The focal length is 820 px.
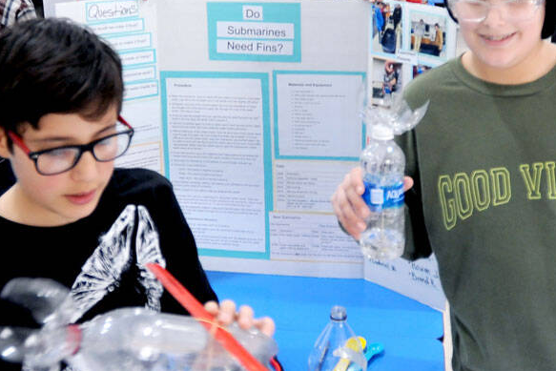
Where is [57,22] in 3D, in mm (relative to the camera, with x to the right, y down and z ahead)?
(-345, -255, 1283)

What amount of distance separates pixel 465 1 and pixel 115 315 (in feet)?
2.64

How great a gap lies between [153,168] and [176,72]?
0.30m

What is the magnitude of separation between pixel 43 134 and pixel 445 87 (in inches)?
29.2

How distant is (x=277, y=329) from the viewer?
217cm

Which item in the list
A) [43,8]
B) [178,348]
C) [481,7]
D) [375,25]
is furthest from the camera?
[43,8]

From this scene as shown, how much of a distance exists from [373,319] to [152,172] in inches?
37.0

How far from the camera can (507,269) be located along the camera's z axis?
4.78 ft

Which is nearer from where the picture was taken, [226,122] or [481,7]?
[481,7]

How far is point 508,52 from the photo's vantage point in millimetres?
1421

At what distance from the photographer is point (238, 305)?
2.28 metres

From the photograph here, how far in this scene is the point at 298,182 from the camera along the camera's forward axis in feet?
7.83

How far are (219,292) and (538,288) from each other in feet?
3.71

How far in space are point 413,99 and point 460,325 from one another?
0.44m

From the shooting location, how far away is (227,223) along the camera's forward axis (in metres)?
2.48

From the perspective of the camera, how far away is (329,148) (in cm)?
234

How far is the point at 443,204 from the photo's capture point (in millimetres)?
1524

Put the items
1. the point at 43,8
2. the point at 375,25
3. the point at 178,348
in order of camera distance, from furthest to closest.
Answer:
the point at 43,8, the point at 375,25, the point at 178,348

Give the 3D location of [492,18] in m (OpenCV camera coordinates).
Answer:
(0.37, -0.29, 1.41)

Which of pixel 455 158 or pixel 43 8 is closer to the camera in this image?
pixel 455 158

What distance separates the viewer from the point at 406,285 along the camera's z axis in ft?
7.72

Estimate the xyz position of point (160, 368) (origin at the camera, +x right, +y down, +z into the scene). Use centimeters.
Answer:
(-16, 25, 115)

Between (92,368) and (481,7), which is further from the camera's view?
(481,7)
